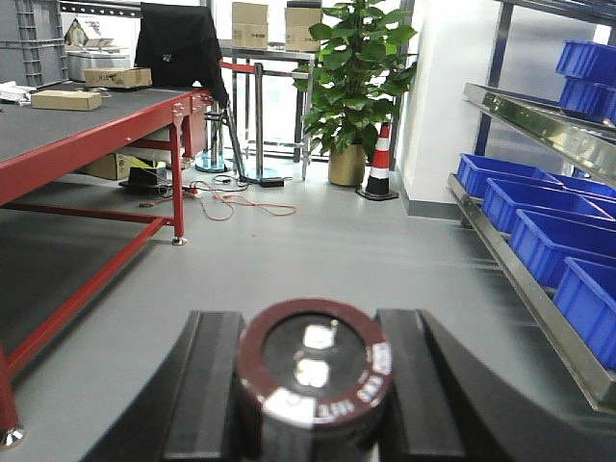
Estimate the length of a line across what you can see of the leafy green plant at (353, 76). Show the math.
Actual size ≈ 66.9 cm
Edges: (313, 74), (410, 81)
Size in the image = √((410 − 313)² + (81 − 74)²) = 97 px
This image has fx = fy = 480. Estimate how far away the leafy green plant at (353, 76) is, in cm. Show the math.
Depth = focal length × actual size / size in the image = 480 × 66.9 / 97 = 331.1 cm
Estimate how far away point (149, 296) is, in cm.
206.0
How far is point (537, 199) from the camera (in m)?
2.222
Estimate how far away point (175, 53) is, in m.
2.557
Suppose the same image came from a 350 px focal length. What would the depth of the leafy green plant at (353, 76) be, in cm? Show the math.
Depth = focal length × actual size / size in the image = 350 × 66.9 / 97 = 241.4 cm
